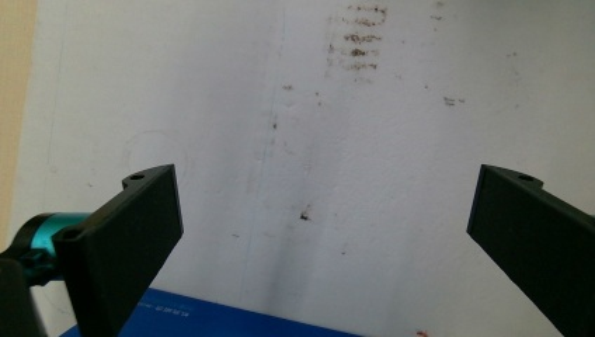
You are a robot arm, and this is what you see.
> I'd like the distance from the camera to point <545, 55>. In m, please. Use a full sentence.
In camera coordinates, point <545, 55> has a depth of 0.232 m.
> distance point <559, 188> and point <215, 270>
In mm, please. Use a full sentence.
The real-world distance between point <559, 188> and point <215, 270> is approximately 280 mm.
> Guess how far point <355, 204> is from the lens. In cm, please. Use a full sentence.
The camera is separated from point <355, 204> by 24.3 cm.
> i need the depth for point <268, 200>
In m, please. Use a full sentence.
In this image, the depth of point <268, 200> is roughly 0.245 m.
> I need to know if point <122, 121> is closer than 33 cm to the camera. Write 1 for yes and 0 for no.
1
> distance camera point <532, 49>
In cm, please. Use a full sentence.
The camera is separated from point <532, 49> by 23.2 cm.
